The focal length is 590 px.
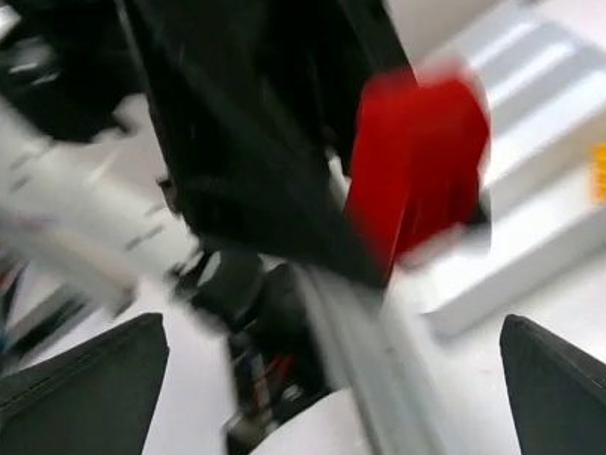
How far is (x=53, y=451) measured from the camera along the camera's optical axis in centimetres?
9.7

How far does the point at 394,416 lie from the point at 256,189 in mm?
375

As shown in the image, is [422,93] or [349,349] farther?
[349,349]

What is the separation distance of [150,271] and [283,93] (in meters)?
0.36

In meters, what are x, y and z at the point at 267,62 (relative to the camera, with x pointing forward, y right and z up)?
(0.188, -0.011, 0.052)

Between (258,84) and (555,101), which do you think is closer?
(258,84)

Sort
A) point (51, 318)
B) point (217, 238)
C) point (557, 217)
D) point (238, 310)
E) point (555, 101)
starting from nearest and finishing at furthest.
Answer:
point (217, 238) < point (557, 217) < point (238, 310) < point (555, 101) < point (51, 318)

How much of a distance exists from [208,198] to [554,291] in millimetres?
357

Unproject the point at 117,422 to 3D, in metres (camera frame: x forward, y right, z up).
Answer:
(0.121, -0.038, -0.040)

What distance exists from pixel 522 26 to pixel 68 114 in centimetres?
57.7

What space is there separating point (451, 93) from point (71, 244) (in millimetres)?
780

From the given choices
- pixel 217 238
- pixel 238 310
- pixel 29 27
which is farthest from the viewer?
pixel 238 310

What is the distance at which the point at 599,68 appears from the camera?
564mm

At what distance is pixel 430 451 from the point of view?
44.4cm

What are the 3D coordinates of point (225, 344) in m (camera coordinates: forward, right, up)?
(0.674, -0.088, -0.134)

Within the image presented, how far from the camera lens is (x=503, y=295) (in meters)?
0.46

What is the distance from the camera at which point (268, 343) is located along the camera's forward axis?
1.962 ft

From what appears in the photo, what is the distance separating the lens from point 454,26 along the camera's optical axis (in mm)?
773

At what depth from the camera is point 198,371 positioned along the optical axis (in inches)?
26.62

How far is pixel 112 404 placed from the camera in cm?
11.9

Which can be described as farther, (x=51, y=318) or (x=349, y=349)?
(x=51, y=318)

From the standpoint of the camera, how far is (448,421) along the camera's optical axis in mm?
441

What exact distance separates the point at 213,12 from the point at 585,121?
1.371 ft
